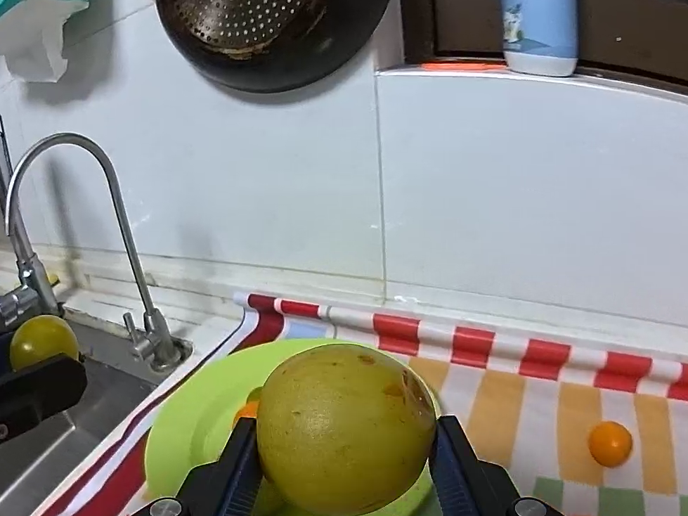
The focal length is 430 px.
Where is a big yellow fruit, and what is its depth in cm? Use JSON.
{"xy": [346, 421], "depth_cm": 10.0}
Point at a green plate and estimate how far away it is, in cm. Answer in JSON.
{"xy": [190, 434], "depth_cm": 31.1}
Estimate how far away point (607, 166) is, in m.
0.267
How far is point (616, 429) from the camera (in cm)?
25.8
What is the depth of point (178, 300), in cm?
50.5
